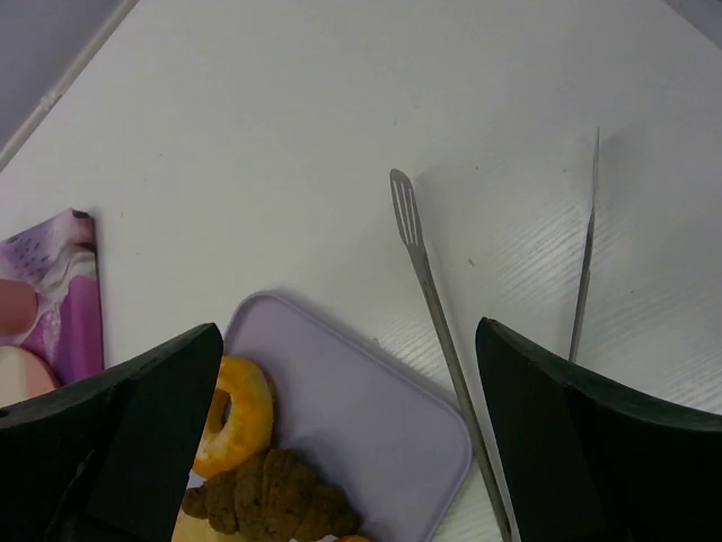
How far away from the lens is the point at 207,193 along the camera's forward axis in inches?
16.38

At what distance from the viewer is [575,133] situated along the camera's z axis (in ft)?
0.969

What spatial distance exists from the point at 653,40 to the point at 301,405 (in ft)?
1.156

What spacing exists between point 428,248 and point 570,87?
14.5 centimetres

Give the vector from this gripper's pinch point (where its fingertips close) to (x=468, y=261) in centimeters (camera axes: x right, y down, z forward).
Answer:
(7.9, -2.8, 16.5)

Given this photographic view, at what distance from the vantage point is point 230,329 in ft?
1.253

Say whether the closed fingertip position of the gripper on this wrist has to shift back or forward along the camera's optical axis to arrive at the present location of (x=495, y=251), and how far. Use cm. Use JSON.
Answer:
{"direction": "forward", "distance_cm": 15.9}

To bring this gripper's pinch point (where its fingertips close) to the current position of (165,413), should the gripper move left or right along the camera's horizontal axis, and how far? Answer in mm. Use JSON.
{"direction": "left", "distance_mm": 43}

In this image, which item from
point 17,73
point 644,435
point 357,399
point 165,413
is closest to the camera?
point 644,435

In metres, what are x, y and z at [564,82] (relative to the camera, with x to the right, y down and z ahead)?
(0.137, -0.130, 0.301)

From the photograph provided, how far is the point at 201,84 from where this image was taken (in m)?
0.434

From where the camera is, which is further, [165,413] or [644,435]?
[165,413]

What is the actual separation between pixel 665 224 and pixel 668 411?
9.48 inches

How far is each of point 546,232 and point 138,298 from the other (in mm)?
375

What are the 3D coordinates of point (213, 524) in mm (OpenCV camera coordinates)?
(-108, 180, 318)

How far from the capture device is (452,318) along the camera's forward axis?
314 mm

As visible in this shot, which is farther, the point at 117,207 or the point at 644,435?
the point at 117,207

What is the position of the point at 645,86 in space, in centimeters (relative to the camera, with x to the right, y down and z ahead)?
(18.0, -12.0, 28.1)

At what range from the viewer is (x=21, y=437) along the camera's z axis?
0.064 meters

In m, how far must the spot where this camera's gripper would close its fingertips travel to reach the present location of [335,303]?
0.203

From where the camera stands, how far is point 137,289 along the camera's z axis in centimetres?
43.9

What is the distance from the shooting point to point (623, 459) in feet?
0.218

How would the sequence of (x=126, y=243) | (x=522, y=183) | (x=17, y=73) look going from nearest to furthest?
(x=522, y=183) < (x=126, y=243) < (x=17, y=73)

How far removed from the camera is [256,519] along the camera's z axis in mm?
306

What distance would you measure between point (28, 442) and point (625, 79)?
1.138 ft

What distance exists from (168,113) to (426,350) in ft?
1.148

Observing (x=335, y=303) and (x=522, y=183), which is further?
(x=335, y=303)
